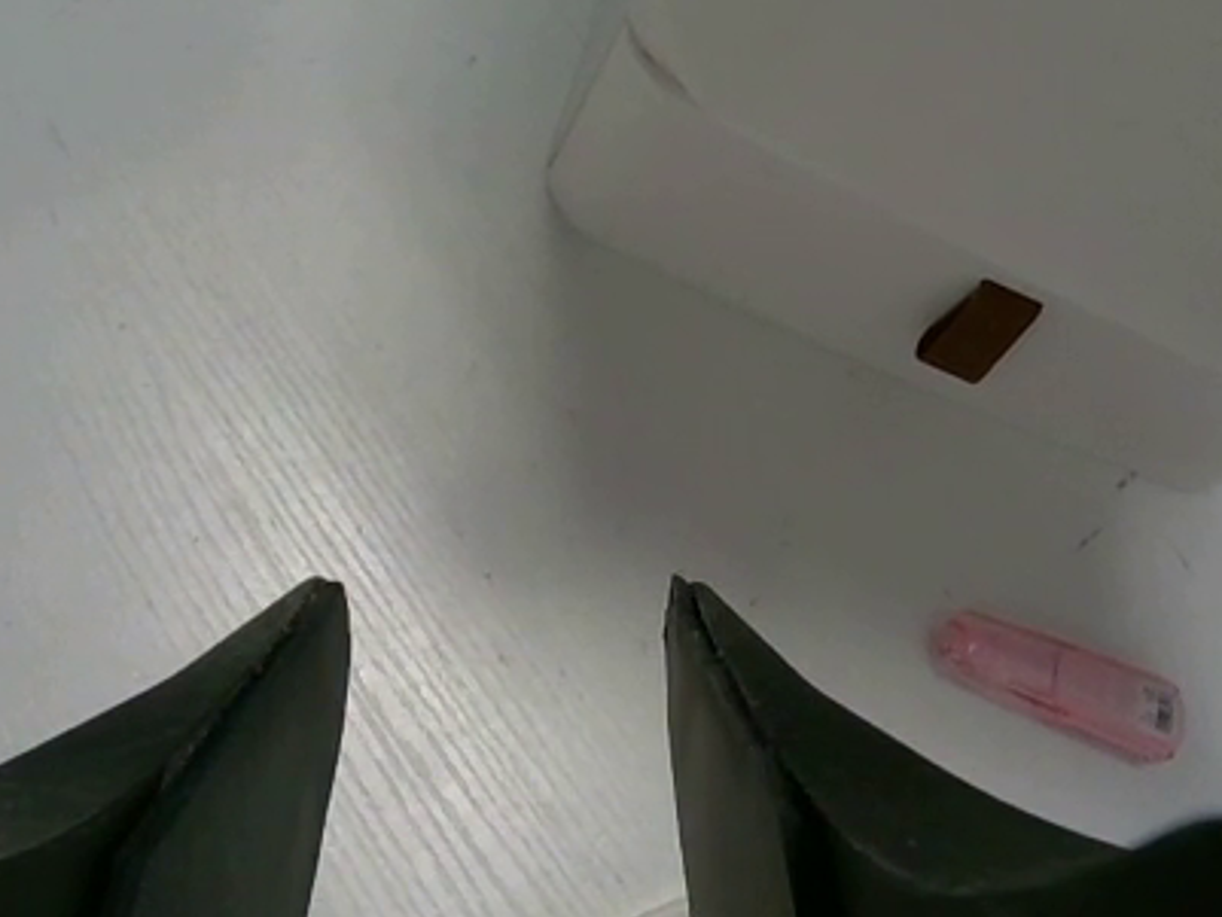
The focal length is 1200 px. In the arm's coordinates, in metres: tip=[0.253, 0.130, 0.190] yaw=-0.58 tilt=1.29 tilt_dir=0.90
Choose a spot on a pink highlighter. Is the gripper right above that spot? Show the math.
Pink highlighter: at (1052, 680)
Where the gripper would land: (325, 793)
Offset right in the picture ≈ 0.218 m
Offset up in the picture ≈ 0.041 m
Picture right, in the arm's axes = (cos(yaw), sin(yaw)) = (cos(-0.58), sin(-0.58)) = (0.836, -0.548)
Picture up, in the arm's axes = (-sin(yaw), cos(yaw)) = (0.548, 0.836)
Move = offset right × picture right + offset up × picture up = 0.218 × (0.836, -0.548) + 0.041 × (0.548, 0.836) = (0.205, -0.085) m
Target = tip + move = (0.253, 0.130) + (0.205, -0.085) = (0.458, 0.045) m
Distance to move = √(0.205² + (-0.085)²) = 0.222 m
Lined up (within 0.02 m)? 0.222 ≥ 0.02, so no
